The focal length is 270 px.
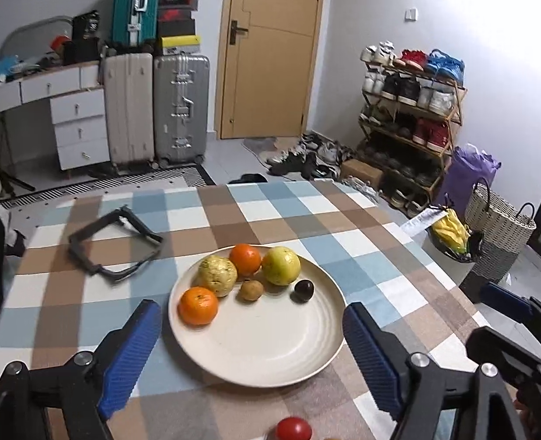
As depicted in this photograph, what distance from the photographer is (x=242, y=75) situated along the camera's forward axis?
2.105m

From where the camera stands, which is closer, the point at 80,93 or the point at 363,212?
the point at 363,212

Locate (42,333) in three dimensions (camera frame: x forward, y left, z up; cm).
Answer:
(21.0, 26.8, -13.3)

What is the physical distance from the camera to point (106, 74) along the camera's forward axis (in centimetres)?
119.1

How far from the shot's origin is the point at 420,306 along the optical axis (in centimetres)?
34.0

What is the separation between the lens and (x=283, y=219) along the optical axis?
1.600ft

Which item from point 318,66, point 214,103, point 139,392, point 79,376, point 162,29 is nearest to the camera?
point 79,376

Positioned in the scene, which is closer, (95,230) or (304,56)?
(95,230)

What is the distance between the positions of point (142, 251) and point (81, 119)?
4.803 feet

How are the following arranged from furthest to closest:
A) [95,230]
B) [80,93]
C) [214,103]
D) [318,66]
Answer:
[318,66] → [214,103] → [80,93] → [95,230]

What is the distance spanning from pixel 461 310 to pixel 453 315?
0.088 ft

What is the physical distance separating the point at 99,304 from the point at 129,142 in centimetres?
152.8

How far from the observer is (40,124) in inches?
55.11

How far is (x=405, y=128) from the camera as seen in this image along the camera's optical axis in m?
1.465

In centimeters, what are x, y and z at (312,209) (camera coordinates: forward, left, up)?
(53.3, -8.5, 2.2)

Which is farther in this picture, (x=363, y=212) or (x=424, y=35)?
(x=424, y=35)

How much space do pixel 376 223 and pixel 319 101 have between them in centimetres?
235.2

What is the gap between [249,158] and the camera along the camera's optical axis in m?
2.030

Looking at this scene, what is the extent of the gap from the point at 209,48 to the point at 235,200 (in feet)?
6.341

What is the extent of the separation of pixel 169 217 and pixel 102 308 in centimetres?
21.2

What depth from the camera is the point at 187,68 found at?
140.1 cm

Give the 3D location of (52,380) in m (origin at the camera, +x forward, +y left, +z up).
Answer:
(0.051, 0.067, -0.050)

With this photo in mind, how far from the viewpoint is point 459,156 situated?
1157mm
